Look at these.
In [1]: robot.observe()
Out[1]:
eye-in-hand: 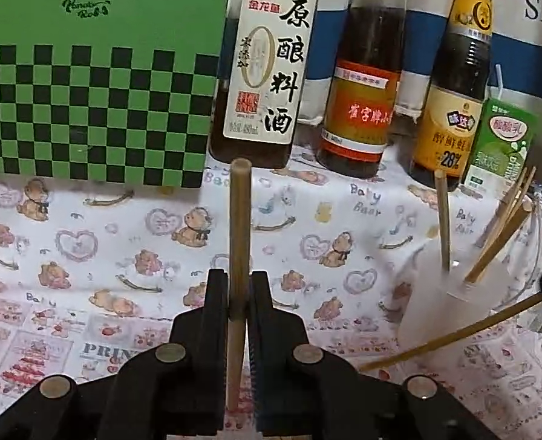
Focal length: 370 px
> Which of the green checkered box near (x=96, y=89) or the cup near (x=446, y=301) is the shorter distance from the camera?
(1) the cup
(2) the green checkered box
2
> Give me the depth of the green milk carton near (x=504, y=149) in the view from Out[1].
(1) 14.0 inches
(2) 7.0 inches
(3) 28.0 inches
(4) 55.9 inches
1
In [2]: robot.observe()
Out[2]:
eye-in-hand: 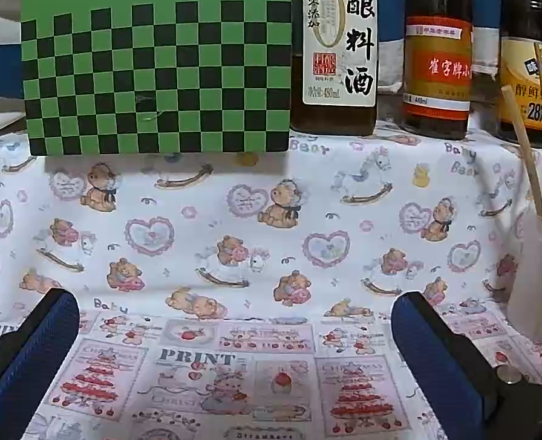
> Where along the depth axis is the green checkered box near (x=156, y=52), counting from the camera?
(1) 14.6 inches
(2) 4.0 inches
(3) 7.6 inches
3
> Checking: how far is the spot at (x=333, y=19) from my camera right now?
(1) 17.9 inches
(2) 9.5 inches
2
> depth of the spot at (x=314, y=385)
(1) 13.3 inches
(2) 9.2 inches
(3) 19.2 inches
2
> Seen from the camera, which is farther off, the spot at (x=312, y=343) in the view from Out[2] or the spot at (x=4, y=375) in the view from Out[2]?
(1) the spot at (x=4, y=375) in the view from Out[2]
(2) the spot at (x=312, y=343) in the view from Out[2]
2
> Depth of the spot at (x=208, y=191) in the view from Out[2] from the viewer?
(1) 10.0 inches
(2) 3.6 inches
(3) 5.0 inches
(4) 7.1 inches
1
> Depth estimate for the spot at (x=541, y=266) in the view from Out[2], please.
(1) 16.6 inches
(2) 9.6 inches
2
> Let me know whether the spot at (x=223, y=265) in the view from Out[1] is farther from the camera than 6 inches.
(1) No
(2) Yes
2
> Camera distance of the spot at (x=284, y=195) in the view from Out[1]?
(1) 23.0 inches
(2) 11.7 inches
2
